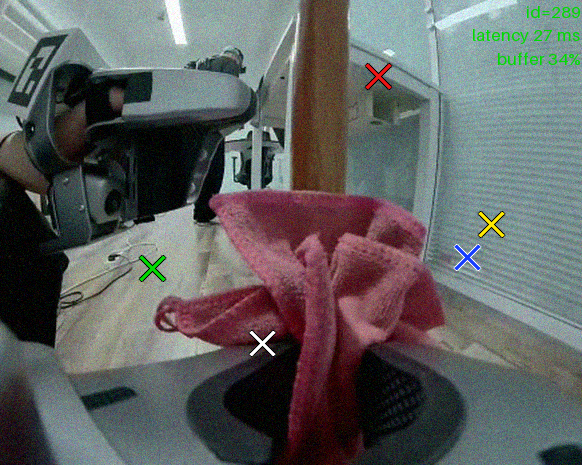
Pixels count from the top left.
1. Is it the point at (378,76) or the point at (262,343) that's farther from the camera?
The point at (378,76)
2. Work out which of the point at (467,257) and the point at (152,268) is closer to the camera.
The point at (467,257)
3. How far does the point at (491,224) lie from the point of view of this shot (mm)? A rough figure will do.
417 millimetres
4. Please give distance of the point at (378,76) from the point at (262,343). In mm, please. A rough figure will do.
647 millimetres
